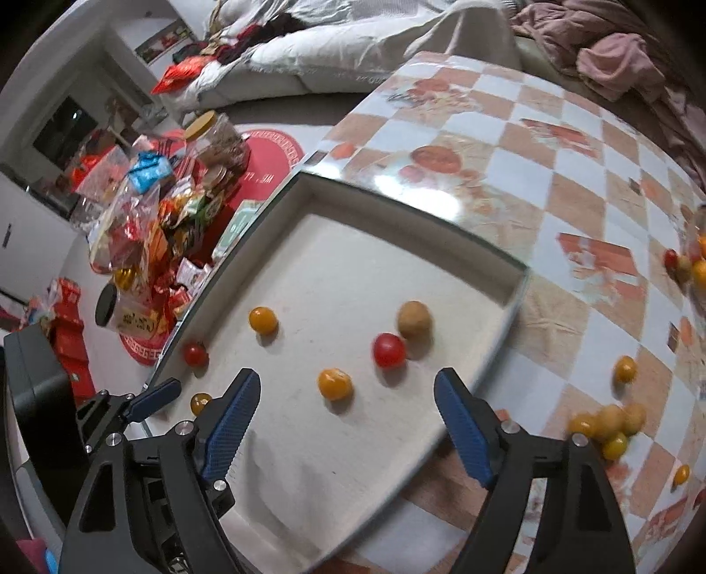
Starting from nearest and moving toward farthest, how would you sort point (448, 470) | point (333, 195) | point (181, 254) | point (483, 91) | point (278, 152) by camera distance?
point (448, 470) → point (333, 195) → point (483, 91) → point (181, 254) → point (278, 152)

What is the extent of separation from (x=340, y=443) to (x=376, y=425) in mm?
28

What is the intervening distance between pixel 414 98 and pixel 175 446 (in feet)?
1.33

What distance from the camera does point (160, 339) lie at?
531 mm

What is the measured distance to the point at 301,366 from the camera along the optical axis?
0.647 ft

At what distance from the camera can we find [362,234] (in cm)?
22.3

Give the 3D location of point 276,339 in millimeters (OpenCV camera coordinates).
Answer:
(-56, 30, 211)

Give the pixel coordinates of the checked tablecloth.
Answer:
(573, 199)

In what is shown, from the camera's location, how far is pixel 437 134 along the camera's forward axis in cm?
24.4

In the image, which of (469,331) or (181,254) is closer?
(469,331)

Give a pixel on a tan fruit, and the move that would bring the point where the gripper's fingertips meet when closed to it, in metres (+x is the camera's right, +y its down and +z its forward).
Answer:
[414, 320], offset (0.041, -0.025, 0.035)

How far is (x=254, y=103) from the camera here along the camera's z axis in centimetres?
153.2

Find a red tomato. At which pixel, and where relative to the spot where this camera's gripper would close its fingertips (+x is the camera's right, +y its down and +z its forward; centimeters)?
(389, 349), offset (2.5, -0.7, 3.5)

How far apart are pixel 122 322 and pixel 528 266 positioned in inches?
25.52

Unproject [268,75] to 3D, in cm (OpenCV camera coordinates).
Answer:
(-41.9, -120.8, 103.4)

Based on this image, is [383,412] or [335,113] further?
[335,113]

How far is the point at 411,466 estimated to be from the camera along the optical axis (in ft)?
0.42

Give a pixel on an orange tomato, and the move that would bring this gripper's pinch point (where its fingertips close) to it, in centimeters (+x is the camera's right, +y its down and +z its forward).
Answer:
[336, 384], offset (-0.8, 1.6, 3.8)

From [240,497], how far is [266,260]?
8.49 inches

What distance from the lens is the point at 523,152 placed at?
20.6cm

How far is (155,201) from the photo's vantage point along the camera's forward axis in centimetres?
51.2
